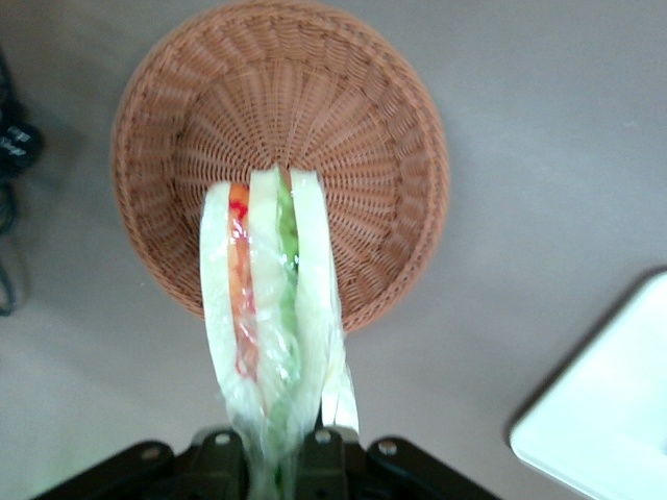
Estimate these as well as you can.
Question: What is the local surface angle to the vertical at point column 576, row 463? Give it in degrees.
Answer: 88

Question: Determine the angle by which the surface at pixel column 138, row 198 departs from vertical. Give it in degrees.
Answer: 31

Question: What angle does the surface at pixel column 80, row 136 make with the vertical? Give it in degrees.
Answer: 90

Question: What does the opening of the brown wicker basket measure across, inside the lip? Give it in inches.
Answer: 10

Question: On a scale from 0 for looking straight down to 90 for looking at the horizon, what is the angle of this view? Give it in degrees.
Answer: 17

